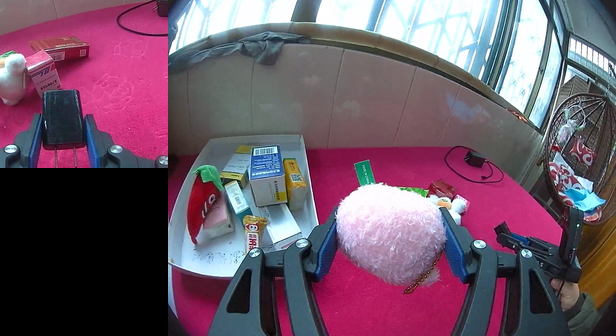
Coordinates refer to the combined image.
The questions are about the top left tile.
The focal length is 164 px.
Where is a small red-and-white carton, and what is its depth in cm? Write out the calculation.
Pixel: (44, 72)
Endpoints: (30, 77), (55, 66)
Apparent size = √((55 - 30)² + (77 - 66)²) = 27 px
True size ≈ 3.3 cm
Distance from the camera = focal length × true size / apparent size = 164 × 3.3 / 27 = 20.0 cm
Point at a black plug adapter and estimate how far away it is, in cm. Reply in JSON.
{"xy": [61, 117], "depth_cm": 11.0}
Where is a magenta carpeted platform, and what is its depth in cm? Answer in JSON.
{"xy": [158, 95], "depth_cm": 16.9}
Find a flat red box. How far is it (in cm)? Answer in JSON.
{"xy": [59, 48], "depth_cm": 23.7}
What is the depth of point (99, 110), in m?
0.178
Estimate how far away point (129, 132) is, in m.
0.146
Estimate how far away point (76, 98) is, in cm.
12.1
